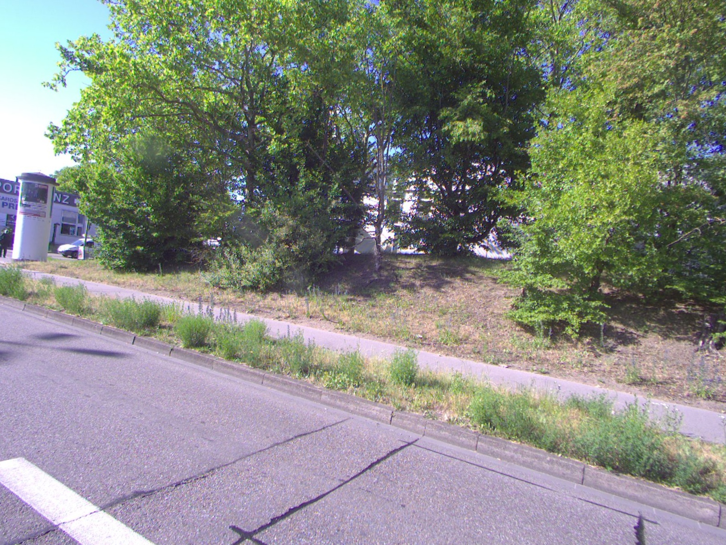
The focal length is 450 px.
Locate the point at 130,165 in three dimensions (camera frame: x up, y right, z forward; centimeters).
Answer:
(379, -855, 1630)

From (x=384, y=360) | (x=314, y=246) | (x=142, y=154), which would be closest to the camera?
(x=384, y=360)

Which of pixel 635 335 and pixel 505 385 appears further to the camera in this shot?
pixel 635 335

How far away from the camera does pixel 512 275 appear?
11009 mm

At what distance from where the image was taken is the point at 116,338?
25.9 ft

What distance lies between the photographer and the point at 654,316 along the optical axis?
1031 cm

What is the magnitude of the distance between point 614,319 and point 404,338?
15.7ft

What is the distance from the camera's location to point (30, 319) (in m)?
8.85

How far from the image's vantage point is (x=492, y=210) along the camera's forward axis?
14.1 m

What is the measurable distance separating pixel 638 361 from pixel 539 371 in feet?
6.70

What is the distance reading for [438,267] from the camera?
1447cm

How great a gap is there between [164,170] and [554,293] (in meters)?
14.9

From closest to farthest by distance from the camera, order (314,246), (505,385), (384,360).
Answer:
(505,385) < (384,360) < (314,246)

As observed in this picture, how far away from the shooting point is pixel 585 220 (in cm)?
999

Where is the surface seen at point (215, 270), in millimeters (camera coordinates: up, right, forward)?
(68, -4935, 14799)

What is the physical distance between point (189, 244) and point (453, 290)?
10573 millimetres

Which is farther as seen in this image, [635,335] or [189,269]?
[189,269]

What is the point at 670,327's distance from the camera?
9.82 metres

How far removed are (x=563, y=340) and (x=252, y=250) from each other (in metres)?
9.36

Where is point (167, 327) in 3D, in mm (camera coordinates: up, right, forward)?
(-1023, -3767, 8453)

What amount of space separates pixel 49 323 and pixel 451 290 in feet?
31.7

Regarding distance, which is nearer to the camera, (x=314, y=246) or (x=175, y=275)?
(x=314, y=246)

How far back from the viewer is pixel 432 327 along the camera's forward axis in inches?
423
